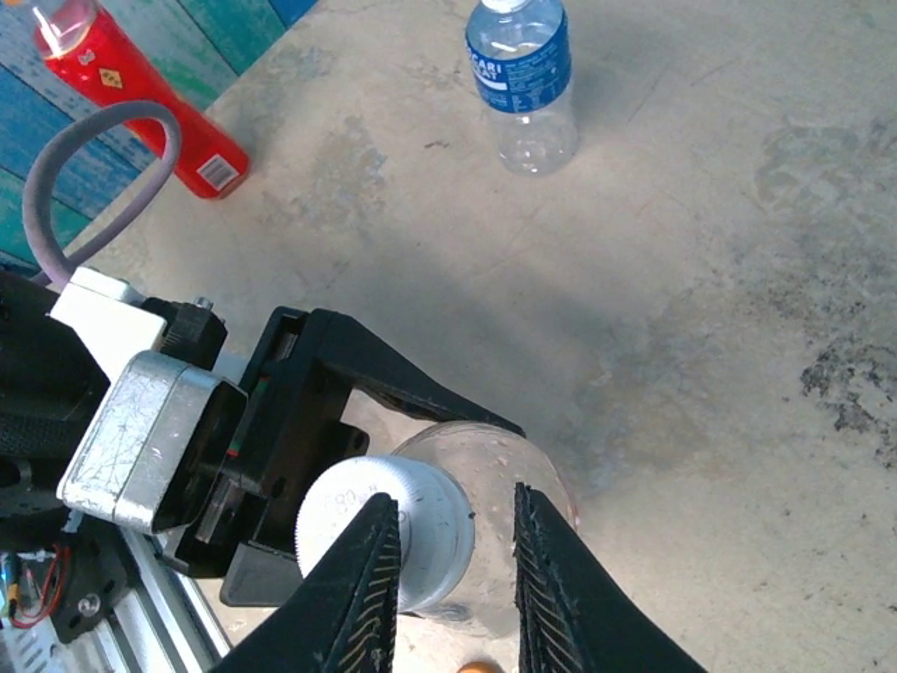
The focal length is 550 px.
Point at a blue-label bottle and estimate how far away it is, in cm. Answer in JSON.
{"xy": [519, 38], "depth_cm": 32.1}
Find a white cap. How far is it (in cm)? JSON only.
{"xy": [435, 505], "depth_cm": 10.8}
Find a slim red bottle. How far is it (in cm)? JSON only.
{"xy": [81, 45], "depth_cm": 37.0}
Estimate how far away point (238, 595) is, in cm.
18.4
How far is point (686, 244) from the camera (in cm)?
37.5
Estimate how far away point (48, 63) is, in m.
0.376
